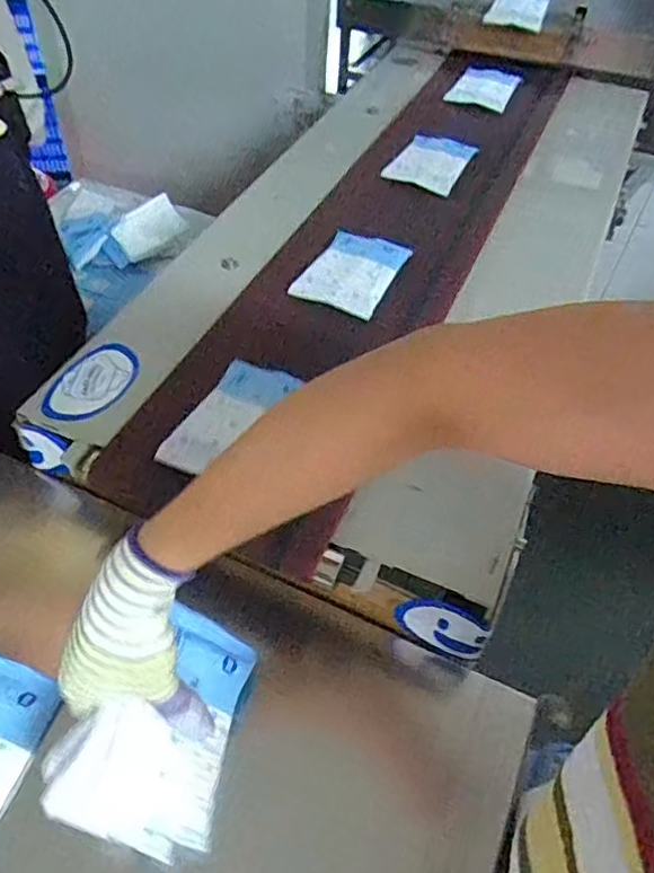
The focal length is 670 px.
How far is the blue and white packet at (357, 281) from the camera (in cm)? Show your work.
Edge pixels: (287, 293), (412, 251)
True size ≈ 13.7 cm
Size in the image = √((412 - 287)² + (293 - 251)²) = 132 px
Distance from the camera = focal length · true size / size in the image = 670 · 13.7 / 132 = 69.5 cm
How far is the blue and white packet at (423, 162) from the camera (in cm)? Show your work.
Edge pixels: (381, 176), (478, 150)
True size ≈ 13.0 cm
Size in the image = √((478 - 381)² + (176 - 150)²) = 100 px
Distance from the camera = focal length · true size / size in the image = 670 · 13.0 / 100 = 87.1 cm
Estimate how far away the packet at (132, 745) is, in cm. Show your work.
Edge pixels: (202, 615), (112, 842)
True size ≈ 16.0 cm
Size in the image = √((202 - 112)² + (842 - 615)²) = 244 px
Distance from the camera = focal length · true size / size in the image = 670 · 16.0 / 244 = 43.9 cm
